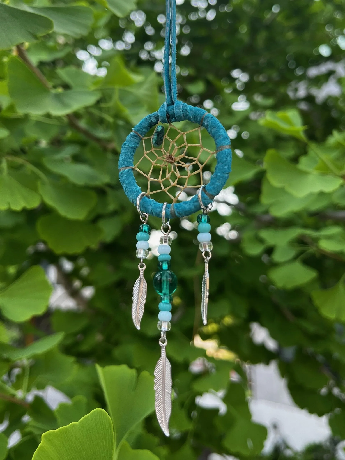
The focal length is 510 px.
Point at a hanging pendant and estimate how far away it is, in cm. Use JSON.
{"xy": [163, 388], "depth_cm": 20.6}
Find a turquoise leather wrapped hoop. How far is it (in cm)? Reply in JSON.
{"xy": [172, 117], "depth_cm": 21.3}
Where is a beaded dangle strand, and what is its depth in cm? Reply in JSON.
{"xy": [164, 325], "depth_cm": 21.2}
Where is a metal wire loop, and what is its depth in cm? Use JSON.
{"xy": [141, 214], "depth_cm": 21.3}
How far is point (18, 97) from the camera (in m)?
0.28
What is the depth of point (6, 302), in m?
0.28
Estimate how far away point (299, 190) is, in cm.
31.3
